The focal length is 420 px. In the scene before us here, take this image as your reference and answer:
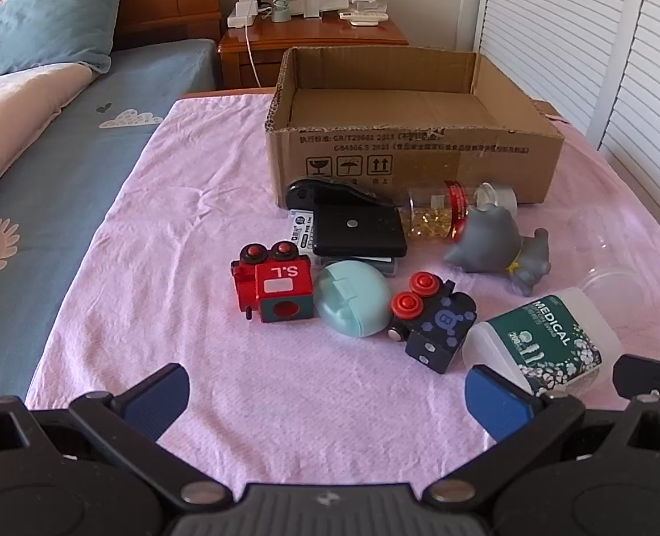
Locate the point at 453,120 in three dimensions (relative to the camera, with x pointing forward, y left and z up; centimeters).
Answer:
(45.6, -14.3, 17.1)

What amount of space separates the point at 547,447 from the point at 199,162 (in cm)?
41.9

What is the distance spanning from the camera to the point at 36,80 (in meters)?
0.65

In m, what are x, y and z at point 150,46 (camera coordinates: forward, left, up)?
(1.009, 0.510, 0.630)

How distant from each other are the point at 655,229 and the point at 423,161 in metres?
0.27

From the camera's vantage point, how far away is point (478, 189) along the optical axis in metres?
0.32

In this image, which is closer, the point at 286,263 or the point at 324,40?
the point at 286,263

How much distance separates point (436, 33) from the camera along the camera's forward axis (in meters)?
1.28

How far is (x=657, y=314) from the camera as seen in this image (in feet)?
0.90

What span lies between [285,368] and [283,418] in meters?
0.03

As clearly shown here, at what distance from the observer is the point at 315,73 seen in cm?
50.2

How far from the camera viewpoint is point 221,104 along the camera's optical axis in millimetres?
517

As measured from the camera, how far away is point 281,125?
359 millimetres

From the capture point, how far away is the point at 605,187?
0.40 metres

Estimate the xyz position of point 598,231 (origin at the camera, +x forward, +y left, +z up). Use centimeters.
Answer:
(34.3, -25.4, 3.5)

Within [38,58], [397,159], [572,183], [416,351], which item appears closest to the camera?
[416,351]

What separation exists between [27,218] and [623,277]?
0.68m

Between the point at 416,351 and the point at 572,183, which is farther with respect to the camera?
the point at 572,183

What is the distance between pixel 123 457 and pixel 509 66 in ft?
4.32

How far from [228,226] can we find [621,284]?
307 millimetres

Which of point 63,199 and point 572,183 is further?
point 63,199

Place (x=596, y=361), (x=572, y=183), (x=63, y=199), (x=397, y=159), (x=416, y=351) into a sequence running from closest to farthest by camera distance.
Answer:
(x=596, y=361)
(x=416, y=351)
(x=397, y=159)
(x=572, y=183)
(x=63, y=199)

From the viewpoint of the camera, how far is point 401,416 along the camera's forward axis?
231mm
